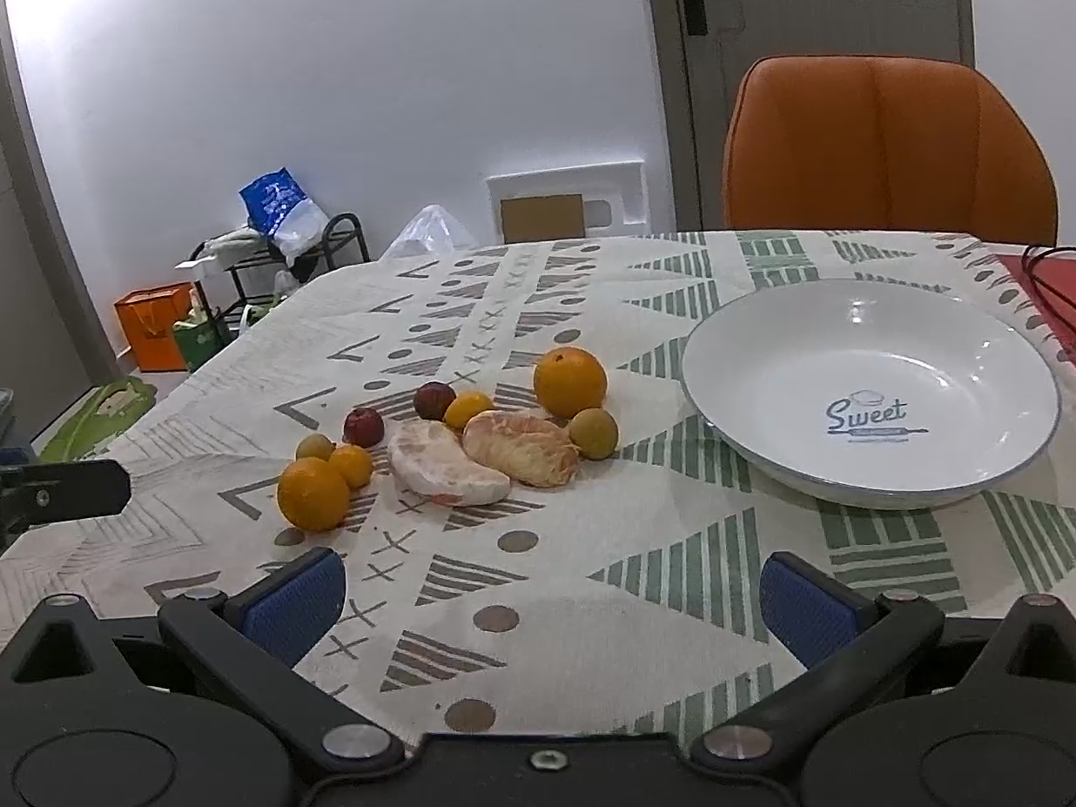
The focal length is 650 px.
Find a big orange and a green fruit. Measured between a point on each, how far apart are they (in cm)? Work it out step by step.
Big orange: at (571, 379), depth ~ 36.1 cm
Green fruit: at (590, 431), depth ~ 33.1 cm
Difference in the image plane ~ 2.8 cm
Depth difference = 36.1 - 33.1 = 3.0 cm
Total distance = sqrt(difference in the image plane**2 + depth difference**2) = sqrt(2.8**2 + 3.0**2) = 4.1 cm
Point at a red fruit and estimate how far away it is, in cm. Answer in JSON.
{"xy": [363, 427], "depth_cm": 37.9}
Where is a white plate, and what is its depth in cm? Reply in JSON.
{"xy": [870, 395], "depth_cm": 33.3}
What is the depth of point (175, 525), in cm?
33.5
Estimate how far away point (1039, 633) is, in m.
0.067
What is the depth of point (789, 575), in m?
0.113
